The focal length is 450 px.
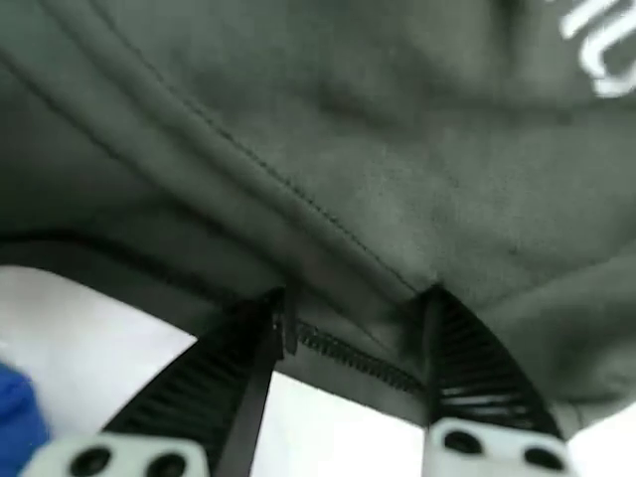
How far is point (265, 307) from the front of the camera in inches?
4.68

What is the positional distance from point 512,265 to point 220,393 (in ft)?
0.277

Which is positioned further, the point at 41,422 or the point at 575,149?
the point at 41,422

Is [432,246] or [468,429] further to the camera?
[432,246]

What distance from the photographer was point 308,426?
0.142m

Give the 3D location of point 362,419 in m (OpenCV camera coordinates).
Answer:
(0.014, 0.057, 0.142)

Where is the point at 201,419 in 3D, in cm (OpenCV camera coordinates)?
(-2.2, 3.4, 8.3)

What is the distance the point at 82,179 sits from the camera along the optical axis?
4.61 inches

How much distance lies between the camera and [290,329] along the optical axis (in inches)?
4.91

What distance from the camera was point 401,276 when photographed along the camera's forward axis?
0.409 feet

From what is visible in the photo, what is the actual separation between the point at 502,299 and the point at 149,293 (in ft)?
0.325

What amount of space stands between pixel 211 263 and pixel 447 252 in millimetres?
66

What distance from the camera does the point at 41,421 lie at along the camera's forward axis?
13.2cm

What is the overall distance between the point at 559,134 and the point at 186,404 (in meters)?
0.105

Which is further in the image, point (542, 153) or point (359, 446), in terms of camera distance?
point (359, 446)

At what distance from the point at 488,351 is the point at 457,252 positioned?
0.107ft

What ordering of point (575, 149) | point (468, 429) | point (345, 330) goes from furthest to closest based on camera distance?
point (345, 330) > point (575, 149) > point (468, 429)

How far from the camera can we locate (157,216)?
0.123m

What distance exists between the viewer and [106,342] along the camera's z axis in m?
0.125

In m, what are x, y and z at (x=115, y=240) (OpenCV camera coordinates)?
(-0.055, 0.001, 0.124)

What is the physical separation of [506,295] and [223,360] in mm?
82

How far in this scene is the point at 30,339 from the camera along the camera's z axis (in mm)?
123

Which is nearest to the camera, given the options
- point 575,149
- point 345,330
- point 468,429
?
point 468,429
